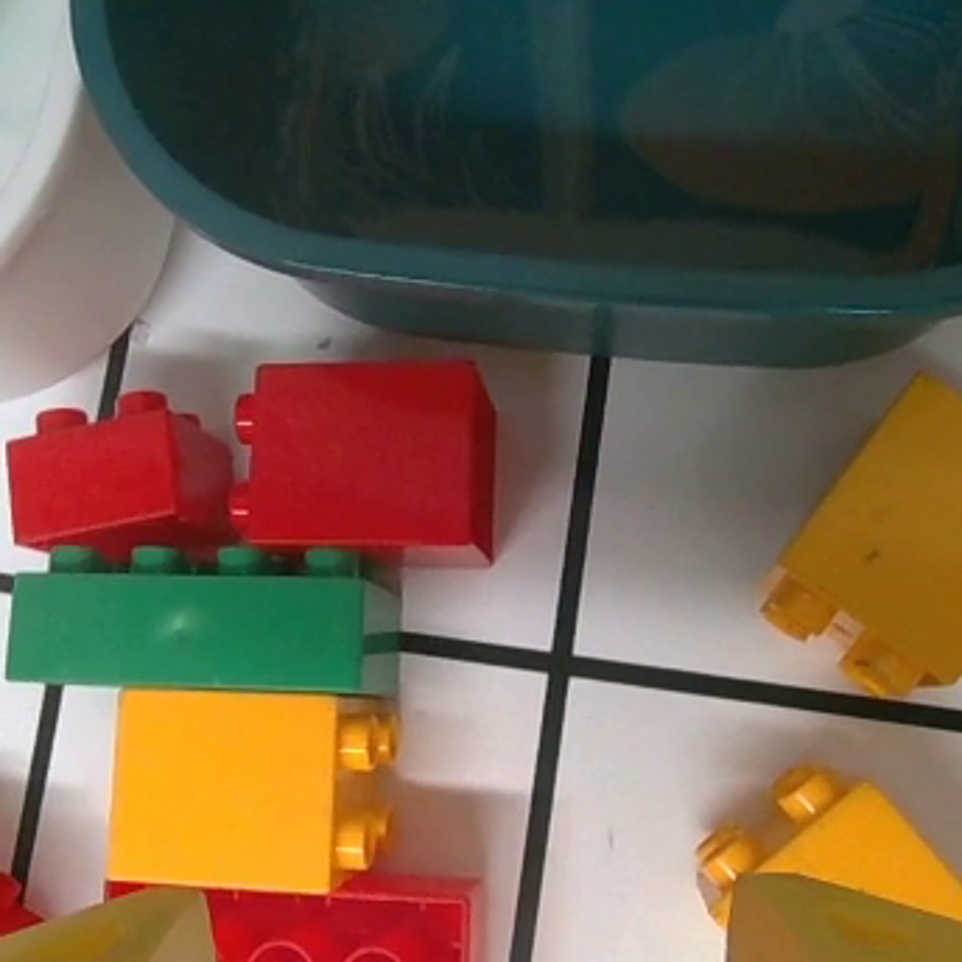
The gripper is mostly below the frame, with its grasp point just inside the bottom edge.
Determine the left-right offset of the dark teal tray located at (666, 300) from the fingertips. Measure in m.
Right: 0.027 m

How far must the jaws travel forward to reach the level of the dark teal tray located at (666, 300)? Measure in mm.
Approximately 75 mm

